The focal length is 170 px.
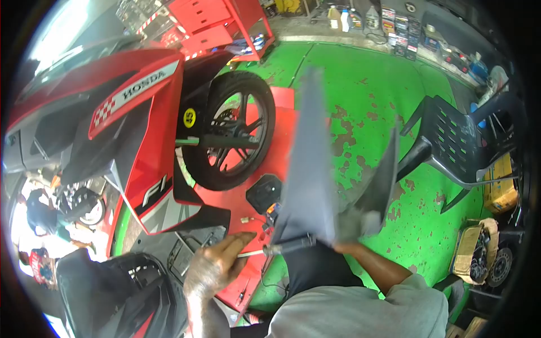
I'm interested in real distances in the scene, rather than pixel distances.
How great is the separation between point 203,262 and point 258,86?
22.91 inches

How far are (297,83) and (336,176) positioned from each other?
780 mm

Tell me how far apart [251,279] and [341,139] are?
0.875m

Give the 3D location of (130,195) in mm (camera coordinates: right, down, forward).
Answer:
(-210, 38, 199)

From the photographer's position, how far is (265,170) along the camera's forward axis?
2.717ft

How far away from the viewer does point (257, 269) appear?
0.687 m

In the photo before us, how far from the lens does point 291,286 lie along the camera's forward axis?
1.535ft

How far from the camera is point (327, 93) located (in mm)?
1036

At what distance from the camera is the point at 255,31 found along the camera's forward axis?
1698 mm

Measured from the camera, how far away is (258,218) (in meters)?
0.756

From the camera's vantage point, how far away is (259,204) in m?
0.781

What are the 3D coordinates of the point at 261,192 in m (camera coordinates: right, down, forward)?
(-0.034, 0.099, 0.801)

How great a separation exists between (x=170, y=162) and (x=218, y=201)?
59.6 cm

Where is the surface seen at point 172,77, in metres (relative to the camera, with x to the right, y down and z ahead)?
(-0.168, -0.164, 0.236)

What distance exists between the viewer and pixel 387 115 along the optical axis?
0.885 metres

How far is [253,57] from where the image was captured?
1.269 metres
